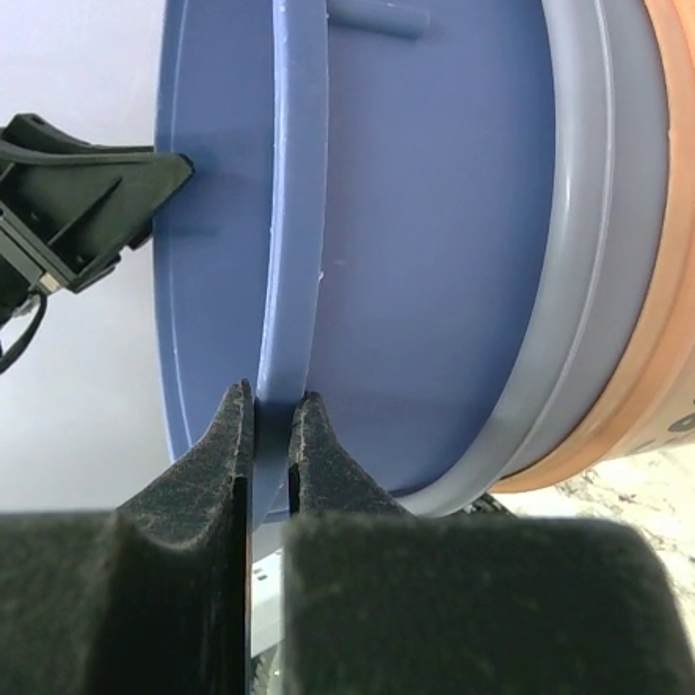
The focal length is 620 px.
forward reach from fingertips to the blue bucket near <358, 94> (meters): 0.046
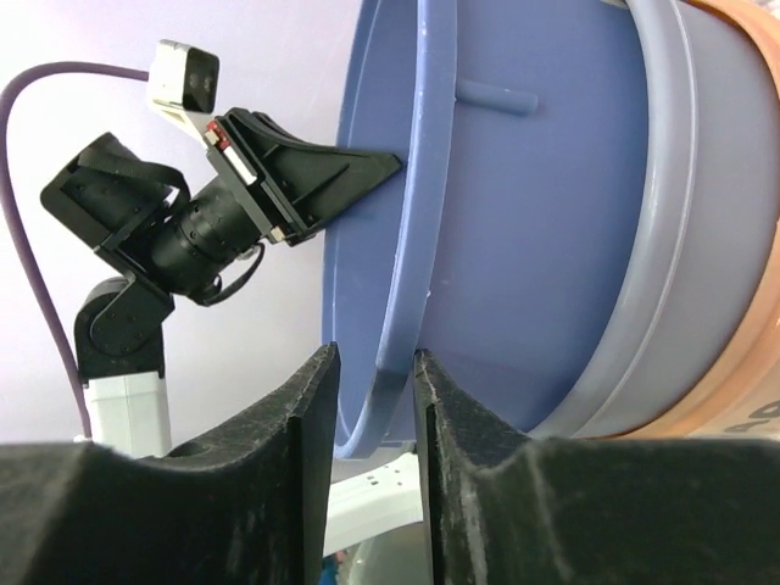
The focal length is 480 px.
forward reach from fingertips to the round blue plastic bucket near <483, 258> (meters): 0.025
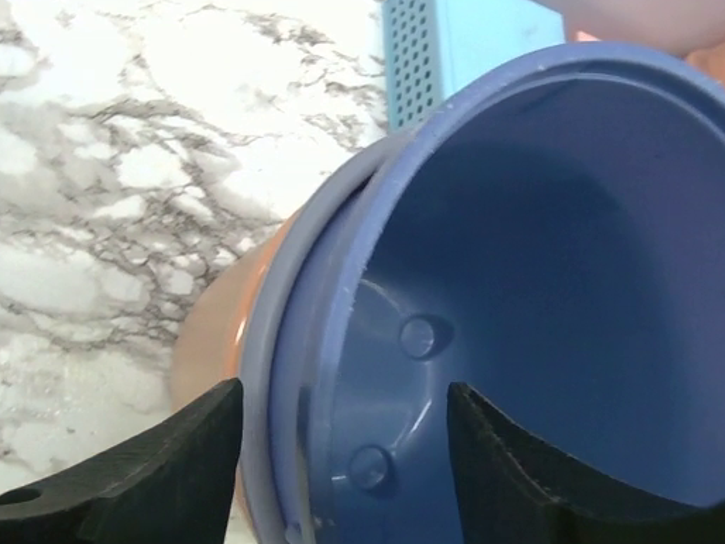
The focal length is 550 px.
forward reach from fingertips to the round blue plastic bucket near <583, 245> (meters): 0.115
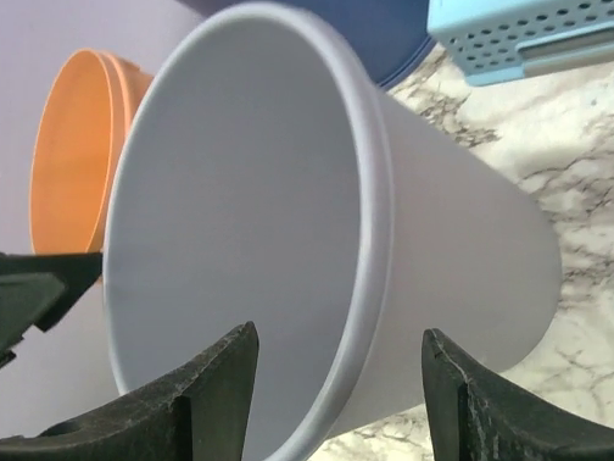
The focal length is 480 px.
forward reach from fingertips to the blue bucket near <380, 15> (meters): 0.391
